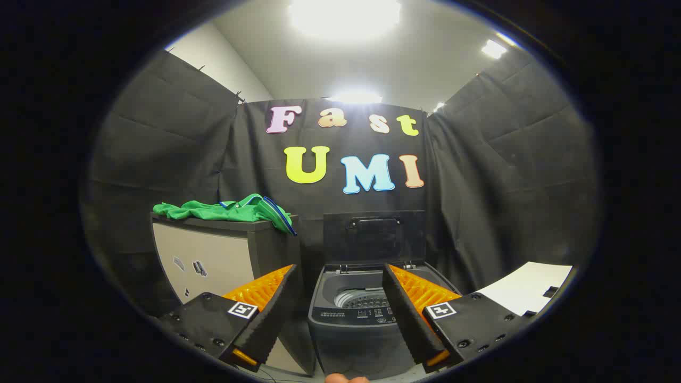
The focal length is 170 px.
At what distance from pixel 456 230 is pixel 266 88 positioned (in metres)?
3.034

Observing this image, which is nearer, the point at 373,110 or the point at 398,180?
the point at 398,180

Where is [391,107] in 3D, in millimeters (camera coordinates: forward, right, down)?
(1356, 435, -974)

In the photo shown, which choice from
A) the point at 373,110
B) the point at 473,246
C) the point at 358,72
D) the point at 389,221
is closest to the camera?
the point at 389,221

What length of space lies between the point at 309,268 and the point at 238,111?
150.6 centimetres

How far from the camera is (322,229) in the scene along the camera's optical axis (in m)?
1.061

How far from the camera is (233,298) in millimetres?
71

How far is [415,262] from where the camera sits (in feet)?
1.740

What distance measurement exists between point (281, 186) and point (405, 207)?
85.0 cm

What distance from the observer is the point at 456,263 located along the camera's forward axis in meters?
0.900

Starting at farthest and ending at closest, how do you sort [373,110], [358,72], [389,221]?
1. [358,72]
2. [373,110]
3. [389,221]

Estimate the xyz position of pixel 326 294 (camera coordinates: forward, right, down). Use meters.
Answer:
(0.392, -0.047, 0.290)

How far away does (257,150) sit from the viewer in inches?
42.89

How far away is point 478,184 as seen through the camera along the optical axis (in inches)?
34.55

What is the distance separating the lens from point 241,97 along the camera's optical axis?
1154 mm

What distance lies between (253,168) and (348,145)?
697 mm

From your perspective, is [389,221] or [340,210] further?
[340,210]

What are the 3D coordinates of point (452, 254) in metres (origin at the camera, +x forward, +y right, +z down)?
(0.948, 0.720, 0.421)

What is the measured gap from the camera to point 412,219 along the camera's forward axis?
1.799 feet

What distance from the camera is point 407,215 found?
21.64 inches

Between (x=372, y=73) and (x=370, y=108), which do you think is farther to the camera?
(x=372, y=73)

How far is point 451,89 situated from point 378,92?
128.1 cm

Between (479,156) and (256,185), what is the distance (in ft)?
4.954
